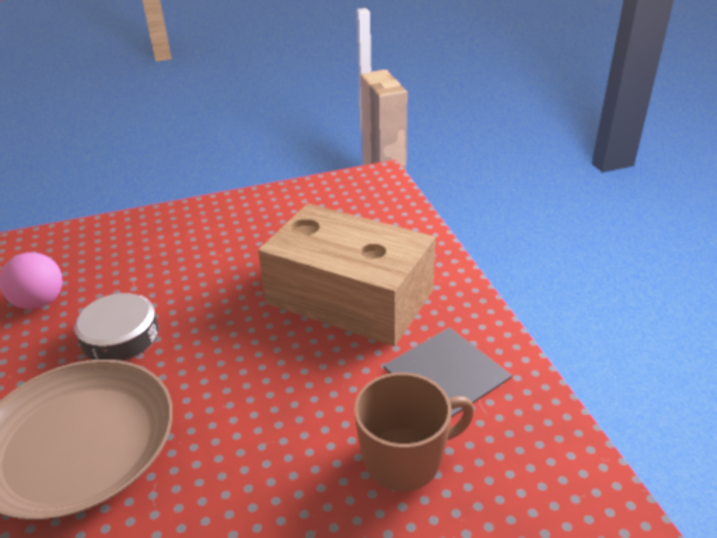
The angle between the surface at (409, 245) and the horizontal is 0°.
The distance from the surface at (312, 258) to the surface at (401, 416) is 20.4 centimetres.
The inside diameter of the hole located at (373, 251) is 2.9 centimetres.
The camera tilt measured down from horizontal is 37°.
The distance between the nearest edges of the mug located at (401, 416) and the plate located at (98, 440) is 17.8 centimetres.
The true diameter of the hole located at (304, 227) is 3.6 centimetres.
